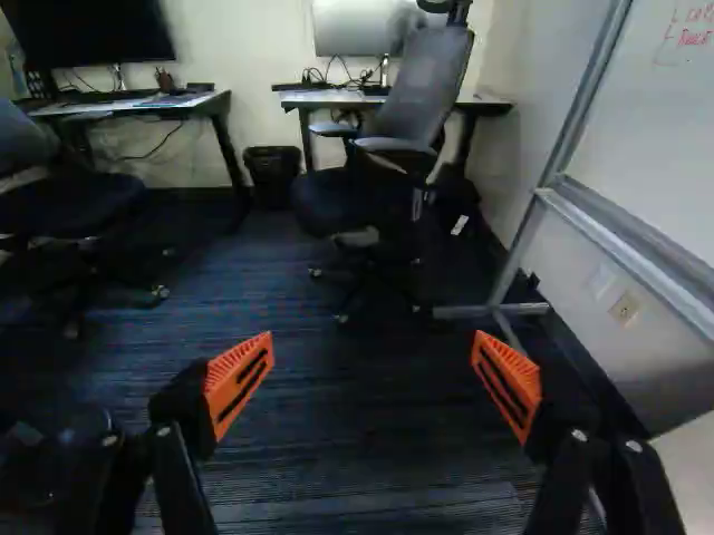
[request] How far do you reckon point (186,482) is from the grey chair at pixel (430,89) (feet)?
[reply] 3.5 ft
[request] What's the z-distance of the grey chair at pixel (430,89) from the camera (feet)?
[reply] 2.9 ft
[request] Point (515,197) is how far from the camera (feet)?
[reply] 4.8 ft
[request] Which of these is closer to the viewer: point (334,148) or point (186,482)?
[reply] point (186,482)
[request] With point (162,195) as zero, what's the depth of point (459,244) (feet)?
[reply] -1.3 ft
